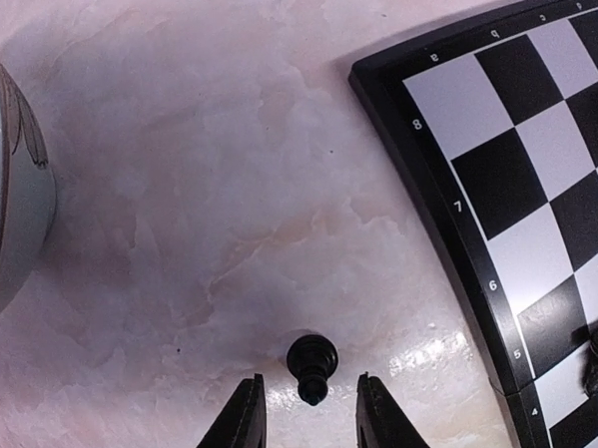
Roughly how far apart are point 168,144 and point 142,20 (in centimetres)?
6.7

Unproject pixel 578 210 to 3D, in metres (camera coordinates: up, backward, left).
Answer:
(0.005, -0.109, -0.111)

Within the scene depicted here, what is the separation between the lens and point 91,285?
0.454ft

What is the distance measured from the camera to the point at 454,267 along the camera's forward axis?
11.5 cm

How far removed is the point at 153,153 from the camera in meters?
0.136

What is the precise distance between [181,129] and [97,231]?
0.192 feet

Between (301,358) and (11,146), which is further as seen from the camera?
(301,358)

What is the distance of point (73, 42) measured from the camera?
139mm

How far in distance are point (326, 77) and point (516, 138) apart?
0.077m

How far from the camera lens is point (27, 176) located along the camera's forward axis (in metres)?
0.090

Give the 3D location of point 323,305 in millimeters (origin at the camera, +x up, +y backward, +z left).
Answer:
(-31, -132, -9)

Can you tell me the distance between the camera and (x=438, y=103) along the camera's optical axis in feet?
0.372

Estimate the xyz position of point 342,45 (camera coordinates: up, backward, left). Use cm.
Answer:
(7.3, -13.1, -1.8)

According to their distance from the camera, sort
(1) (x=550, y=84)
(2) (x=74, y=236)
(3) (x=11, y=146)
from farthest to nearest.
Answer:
(2) (x=74, y=236) → (1) (x=550, y=84) → (3) (x=11, y=146)

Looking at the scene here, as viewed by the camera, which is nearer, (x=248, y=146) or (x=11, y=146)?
(x=11, y=146)

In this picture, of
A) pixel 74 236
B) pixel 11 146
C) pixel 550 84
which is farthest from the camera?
pixel 74 236

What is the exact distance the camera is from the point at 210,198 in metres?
0.135

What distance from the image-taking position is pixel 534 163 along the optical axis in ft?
0.364

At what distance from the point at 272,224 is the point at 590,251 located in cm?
13.1

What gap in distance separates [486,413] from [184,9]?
0.754 feet

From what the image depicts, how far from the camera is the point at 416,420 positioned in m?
0.130

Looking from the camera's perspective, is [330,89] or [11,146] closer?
[11,146]

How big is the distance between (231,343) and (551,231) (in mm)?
133
